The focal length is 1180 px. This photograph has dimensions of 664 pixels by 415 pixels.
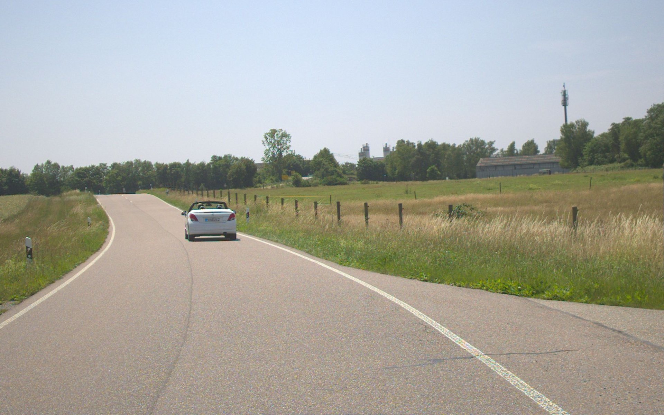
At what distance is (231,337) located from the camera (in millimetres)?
12976

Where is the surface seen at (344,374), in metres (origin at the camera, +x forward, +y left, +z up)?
(10.05, -0.13, -1.44)

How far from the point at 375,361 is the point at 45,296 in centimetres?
1259

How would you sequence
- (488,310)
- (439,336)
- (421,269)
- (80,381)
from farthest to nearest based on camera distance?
(421,269)
(488,310)
(439,336)
(80,381)

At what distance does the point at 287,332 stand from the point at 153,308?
429 cm

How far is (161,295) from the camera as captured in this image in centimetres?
1933

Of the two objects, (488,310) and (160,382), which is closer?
(160,382)

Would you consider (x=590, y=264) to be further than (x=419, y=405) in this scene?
Yes

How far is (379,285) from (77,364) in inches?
362

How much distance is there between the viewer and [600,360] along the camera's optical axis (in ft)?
35.3

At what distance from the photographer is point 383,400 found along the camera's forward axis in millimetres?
8770

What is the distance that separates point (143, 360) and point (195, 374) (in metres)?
1.33

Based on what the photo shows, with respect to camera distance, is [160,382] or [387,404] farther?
[160,382]

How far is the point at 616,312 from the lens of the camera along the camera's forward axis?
1514 cm

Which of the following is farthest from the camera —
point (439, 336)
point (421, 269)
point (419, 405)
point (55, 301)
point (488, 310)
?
point (421, 269)

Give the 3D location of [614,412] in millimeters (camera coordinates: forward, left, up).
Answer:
(8219, -1977, -1438)

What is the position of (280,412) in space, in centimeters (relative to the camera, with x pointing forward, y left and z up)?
(845, 35, -148)

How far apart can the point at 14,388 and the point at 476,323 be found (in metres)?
5.74

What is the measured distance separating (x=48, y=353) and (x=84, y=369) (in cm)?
150

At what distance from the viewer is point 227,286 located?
20.1 metres

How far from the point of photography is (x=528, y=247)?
21956 mm

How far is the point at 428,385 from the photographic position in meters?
9.48

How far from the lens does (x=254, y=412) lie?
27.7 feet
